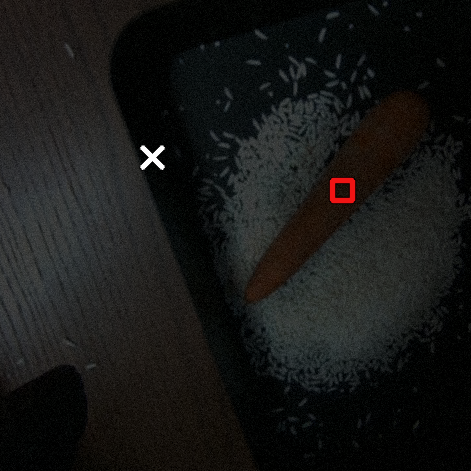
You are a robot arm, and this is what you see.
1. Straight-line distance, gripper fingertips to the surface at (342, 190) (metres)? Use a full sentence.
From the fingertips, the distance to the surface at (342, 190) comes to 0.121 m.
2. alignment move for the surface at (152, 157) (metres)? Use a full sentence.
Along its own axes, the gripper should go toward the surface at (152, 157) by 0.056 m left and 0.020 m up.
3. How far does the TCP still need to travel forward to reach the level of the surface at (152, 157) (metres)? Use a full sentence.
Looking down the gripper's axis, the fingertips are behind the surface at (152, 157) by 0.116 m.
